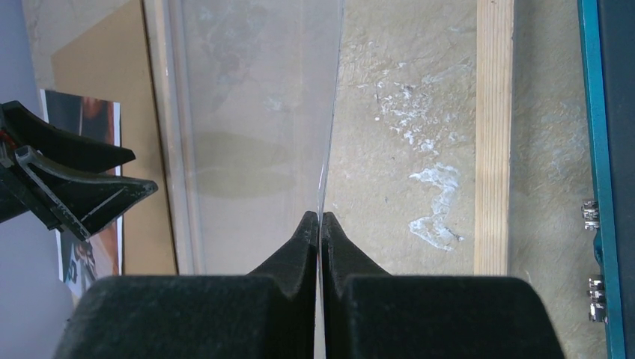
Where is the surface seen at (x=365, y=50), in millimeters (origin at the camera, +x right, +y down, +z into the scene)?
(31, -99, 239)

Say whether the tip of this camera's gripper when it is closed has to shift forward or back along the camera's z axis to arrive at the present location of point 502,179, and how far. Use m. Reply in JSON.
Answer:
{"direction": "forward", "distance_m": 0.045}

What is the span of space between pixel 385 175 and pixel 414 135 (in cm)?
3.6

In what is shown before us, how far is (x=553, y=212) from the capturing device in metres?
0.19

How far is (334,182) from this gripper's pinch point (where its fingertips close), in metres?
0.12

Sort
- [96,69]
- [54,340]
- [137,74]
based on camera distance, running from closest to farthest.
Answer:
[137,74] → [96,69] → [54,340]

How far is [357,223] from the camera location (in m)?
0.26

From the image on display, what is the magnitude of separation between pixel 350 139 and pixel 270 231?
0.12 meters

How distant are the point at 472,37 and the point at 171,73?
12.64 inches

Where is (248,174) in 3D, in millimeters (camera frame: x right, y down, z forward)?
(-74, -10, 324)

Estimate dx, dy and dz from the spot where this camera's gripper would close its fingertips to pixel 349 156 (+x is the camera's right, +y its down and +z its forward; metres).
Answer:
(0.022, -0.038, 0.109)

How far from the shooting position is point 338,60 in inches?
9.84

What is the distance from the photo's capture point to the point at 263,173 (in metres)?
0.31

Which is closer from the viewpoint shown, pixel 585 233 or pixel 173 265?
pixel 585 233

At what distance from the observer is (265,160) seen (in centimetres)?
30.9

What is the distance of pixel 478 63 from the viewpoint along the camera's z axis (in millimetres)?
198

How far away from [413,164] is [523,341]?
207 millimetres

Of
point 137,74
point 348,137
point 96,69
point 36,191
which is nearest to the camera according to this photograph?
point 348,137

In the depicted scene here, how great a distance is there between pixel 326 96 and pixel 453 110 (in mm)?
99

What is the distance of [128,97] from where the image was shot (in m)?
0.43

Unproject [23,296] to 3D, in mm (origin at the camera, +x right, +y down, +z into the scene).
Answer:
(-602, 224, 645)

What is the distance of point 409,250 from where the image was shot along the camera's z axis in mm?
240

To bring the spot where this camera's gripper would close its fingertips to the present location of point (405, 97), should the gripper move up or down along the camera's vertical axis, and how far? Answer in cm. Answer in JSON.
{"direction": "up", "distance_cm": 7.6}

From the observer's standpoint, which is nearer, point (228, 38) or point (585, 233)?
point (585, 233)

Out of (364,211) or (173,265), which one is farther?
(173,265)

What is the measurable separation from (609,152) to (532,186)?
5.6cm

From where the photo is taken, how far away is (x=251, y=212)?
329 millimetres
